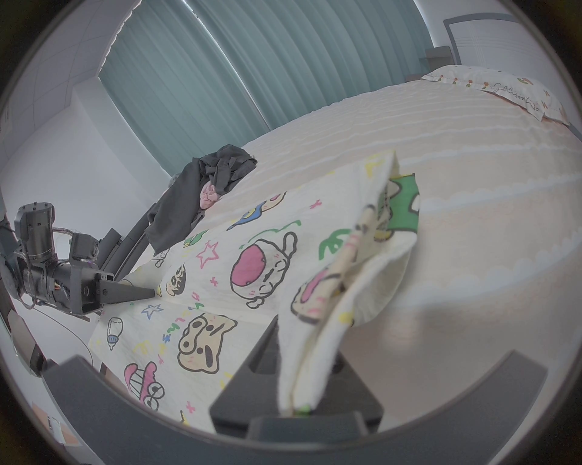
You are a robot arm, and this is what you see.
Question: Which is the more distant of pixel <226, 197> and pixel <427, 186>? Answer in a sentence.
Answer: Pixel <226, 197> is deeper.

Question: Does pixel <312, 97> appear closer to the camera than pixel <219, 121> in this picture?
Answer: Yep.

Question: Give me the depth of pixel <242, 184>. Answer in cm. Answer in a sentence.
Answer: It's 39.9cm away.

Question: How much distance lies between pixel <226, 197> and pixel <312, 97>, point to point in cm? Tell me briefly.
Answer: Close to 128.8cm.

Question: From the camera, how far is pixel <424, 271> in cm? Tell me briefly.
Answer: Approximately 7.9cm.

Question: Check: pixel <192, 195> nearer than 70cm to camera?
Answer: Yep.

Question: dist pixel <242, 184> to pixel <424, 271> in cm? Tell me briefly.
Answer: Best guess: 41.5cm.

